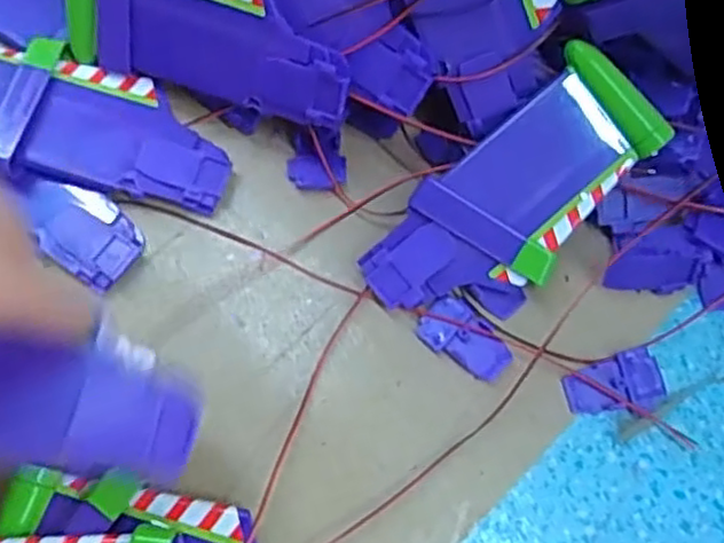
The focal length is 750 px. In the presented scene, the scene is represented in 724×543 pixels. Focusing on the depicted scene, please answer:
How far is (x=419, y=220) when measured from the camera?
0.212 m

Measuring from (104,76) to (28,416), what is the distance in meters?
0.111

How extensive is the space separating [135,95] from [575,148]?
0.133 metres

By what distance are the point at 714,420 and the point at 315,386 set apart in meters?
0.114

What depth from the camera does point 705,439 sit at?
212mm

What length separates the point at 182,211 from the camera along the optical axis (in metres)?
0.228

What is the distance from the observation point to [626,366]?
0.214m

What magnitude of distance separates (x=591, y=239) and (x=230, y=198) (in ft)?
0.364

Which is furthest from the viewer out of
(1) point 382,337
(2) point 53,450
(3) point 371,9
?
(1) point 382,337

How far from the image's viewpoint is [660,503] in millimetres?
206

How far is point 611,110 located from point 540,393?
3.21 inches

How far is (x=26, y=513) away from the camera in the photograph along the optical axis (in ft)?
0.637

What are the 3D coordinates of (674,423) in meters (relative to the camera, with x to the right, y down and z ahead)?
(0.088, 0.043, 0.212)

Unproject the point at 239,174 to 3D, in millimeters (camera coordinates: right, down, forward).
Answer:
(-38, -30, 234)

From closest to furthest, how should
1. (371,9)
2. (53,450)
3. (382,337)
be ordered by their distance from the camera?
1. (53,450)
2. (371,9)
3. (382,337)

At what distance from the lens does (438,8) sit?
0.660 ft

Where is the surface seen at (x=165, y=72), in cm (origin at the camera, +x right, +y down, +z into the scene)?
(-5.9, -6.0, 22.5)

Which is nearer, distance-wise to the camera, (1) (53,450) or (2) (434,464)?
(1) (53,450)

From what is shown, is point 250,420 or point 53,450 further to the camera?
point 250,420

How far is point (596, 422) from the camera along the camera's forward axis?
0.212 meters

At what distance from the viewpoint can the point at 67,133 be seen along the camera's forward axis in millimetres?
227

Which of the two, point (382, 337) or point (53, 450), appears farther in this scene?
point (382, 337)

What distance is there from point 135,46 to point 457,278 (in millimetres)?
118
